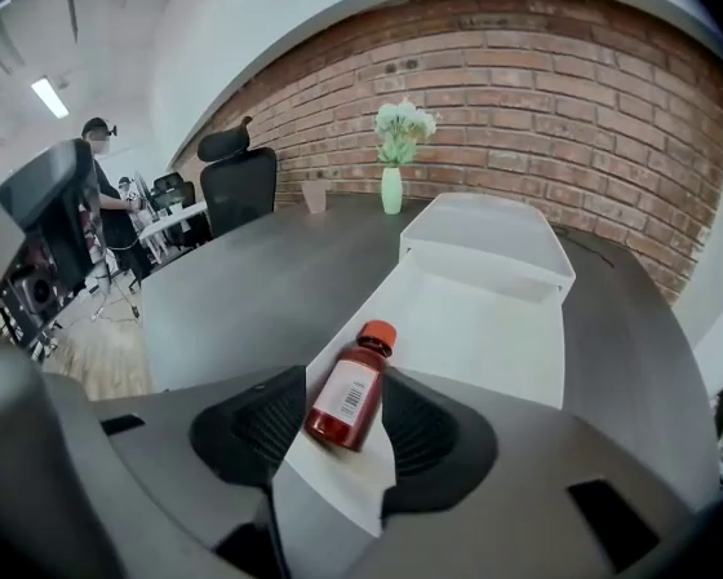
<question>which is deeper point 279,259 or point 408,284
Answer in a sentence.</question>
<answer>Of point 279,259 and point 408,284, the one sitting further away is point 279,259.</answer>
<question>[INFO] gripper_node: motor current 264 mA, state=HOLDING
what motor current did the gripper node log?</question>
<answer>It logged a motor current of 264 mA.</answer>
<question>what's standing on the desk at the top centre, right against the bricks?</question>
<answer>It's a pale green vase with white flowers in it.</answer>
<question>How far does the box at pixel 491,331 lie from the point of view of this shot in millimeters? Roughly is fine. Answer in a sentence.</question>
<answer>Measured from the camera, the box at pixel 491,331 is 194 mm away.</answer>
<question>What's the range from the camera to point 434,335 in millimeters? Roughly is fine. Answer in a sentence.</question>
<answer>In this image, the depth of point 434,335 is roughly 203 mm.</answer>
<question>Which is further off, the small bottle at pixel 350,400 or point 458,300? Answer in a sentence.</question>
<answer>Comparing how far the small bottle at pixel 350,400 and point 458,300 are from the camera, the farther is point 458,300.</answer>
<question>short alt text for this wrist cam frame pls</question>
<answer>Gripper holding a red bottle over an open white drawer</answer>
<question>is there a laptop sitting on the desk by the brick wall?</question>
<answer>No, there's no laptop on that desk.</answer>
